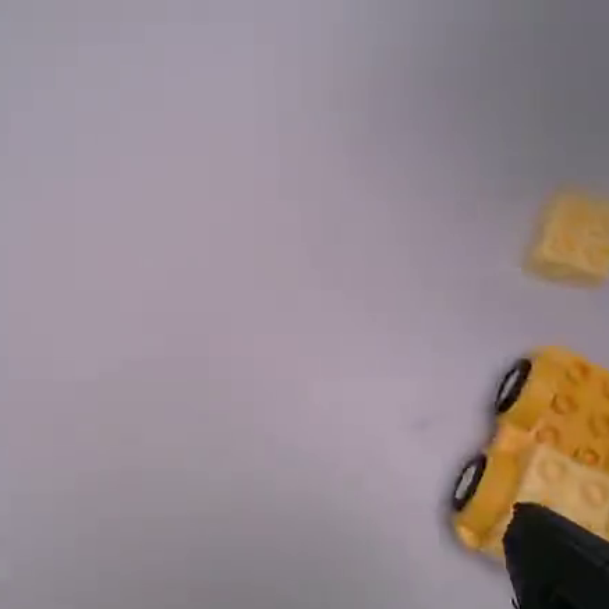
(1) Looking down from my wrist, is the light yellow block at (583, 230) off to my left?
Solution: no
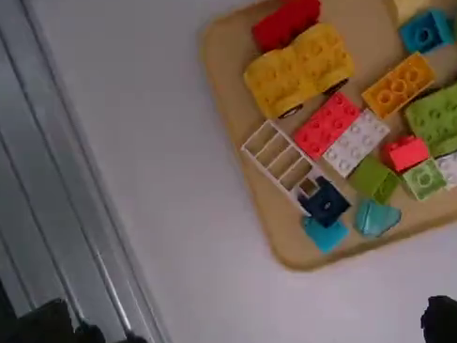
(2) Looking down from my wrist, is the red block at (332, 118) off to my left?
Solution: no
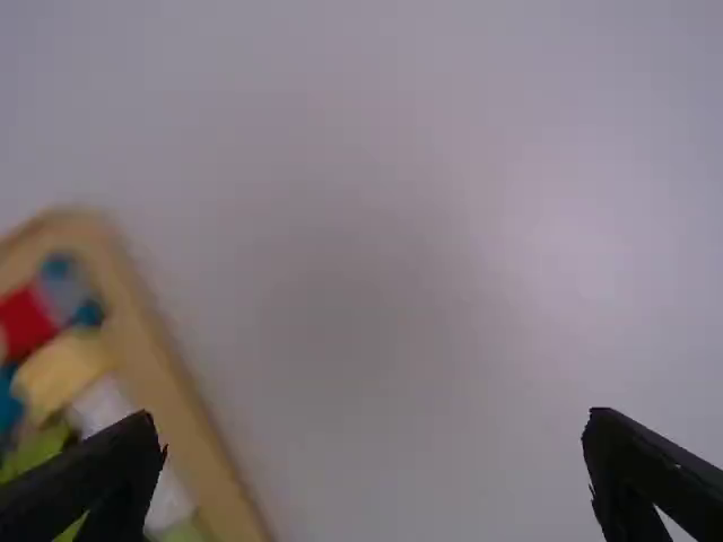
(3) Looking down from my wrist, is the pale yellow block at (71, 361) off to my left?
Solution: yes
